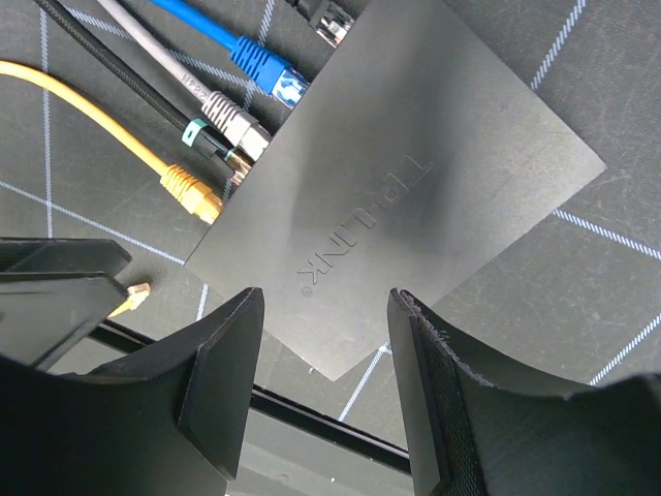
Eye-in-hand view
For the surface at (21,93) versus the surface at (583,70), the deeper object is the surface at (21,93).
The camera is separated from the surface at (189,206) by 19.4 centimeters.
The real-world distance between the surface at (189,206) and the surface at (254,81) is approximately 6.8 centimeters.
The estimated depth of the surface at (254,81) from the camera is 16.2 centimeters.
